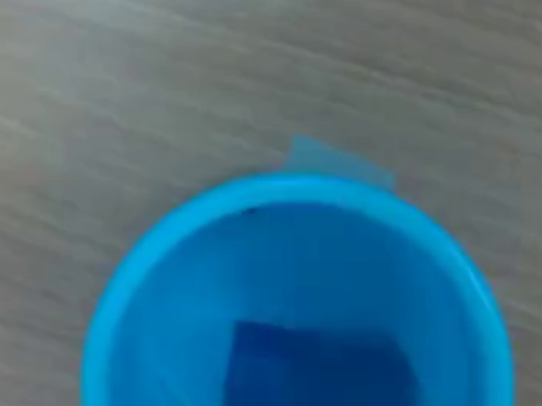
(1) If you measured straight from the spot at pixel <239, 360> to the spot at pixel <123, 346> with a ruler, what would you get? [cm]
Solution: 4.0 cm
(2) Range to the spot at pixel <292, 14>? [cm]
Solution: 28.6 cm
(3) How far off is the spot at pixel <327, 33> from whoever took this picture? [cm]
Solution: 28.7 cm
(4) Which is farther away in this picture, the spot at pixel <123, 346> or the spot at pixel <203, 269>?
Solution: the spot at pixel <203, 269>
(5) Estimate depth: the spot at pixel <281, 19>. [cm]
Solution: 28.6 cm
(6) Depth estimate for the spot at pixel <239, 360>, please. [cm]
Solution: 27.5 cm
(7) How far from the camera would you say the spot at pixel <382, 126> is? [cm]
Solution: 29.2 cm
